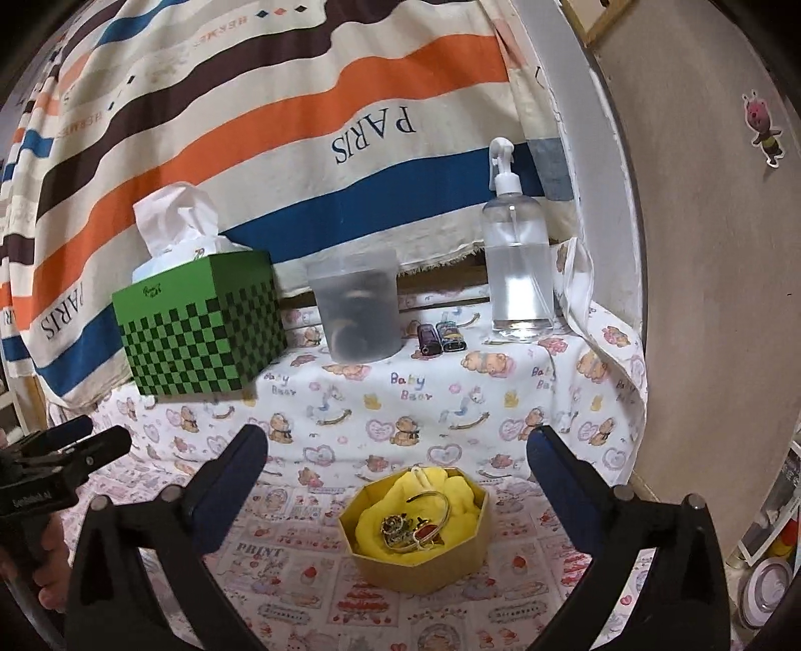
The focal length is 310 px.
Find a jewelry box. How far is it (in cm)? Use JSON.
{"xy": [419, 541], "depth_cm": 19.6}
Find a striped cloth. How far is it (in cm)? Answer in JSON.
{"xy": [299, 125], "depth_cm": 29.2}
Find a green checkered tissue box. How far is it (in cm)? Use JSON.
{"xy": [198, 326], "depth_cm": 24.9}
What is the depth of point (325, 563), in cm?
21.0
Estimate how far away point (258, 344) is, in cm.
31.1
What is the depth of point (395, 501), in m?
0.254
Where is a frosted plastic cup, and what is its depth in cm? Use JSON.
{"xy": [358, 305], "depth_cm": 28.2}
